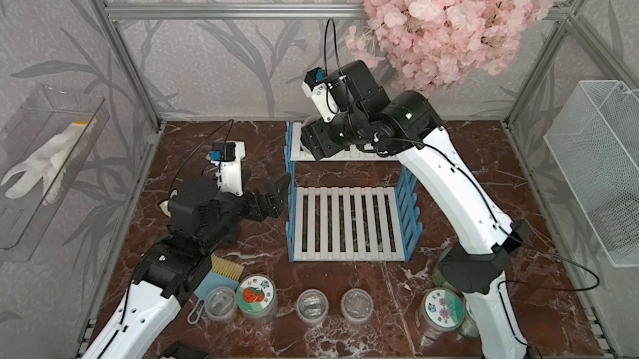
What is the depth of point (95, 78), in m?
0.963
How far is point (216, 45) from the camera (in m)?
1.060
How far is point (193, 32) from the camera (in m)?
1.028
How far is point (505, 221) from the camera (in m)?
0.514
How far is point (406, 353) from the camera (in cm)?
79.3
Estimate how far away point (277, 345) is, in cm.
80.1
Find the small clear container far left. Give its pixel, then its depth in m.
(220, 303), 0.800 m
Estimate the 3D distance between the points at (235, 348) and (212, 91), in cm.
74.3
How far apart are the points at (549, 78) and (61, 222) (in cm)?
132.5
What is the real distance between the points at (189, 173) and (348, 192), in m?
0.467
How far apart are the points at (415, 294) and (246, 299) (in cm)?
39.1
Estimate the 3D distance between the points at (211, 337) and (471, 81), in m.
1.011
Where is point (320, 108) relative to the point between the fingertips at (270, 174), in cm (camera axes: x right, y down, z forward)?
9.5, -11.9, -7.4
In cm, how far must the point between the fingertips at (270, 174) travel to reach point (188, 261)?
24.6
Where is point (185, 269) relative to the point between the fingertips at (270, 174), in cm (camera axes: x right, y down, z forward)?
-8.9, 11.8, -21.1
